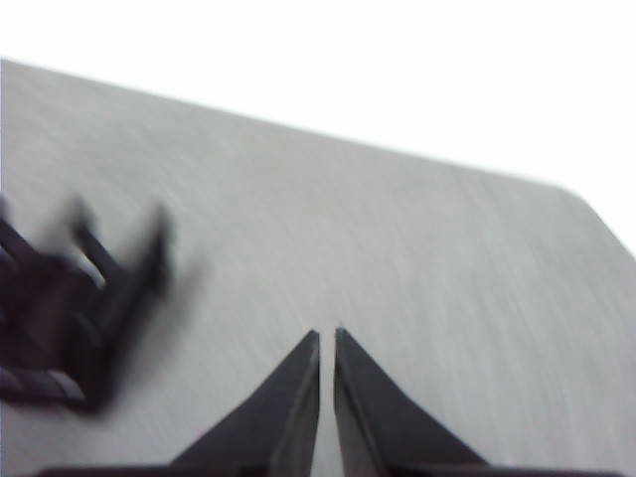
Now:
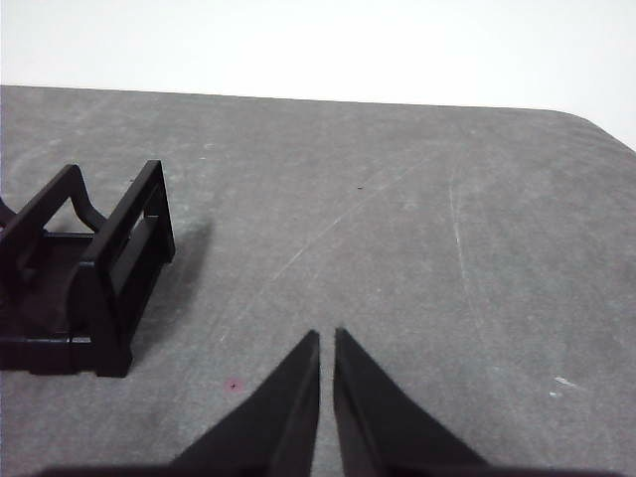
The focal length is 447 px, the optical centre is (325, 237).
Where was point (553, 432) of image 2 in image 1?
out of view
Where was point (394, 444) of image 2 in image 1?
on the gripper
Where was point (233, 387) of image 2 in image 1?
hidden
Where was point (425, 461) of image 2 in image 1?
on the gripper
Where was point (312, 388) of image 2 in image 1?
on the gripper
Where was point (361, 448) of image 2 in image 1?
on the gripper
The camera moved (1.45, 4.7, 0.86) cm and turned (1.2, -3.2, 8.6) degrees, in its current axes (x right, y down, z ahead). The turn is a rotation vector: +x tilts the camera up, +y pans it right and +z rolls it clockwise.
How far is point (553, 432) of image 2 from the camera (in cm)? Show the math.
In image 1: out of view, so can't triangulate
Depth by eye ≈ 23.7 cm
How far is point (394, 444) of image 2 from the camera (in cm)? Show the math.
In image 1: it moves with the camera, so can't triangulate
Depth by eye ≈ 7.0 cm
